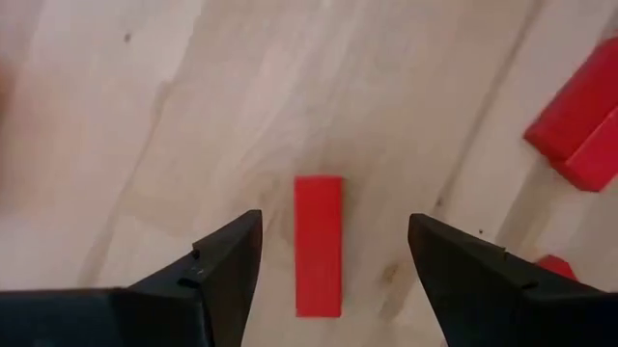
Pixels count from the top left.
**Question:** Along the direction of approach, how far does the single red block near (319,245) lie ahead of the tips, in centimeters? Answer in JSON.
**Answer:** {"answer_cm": 7.6}

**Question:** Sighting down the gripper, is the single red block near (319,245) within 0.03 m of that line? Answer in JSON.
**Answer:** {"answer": false}

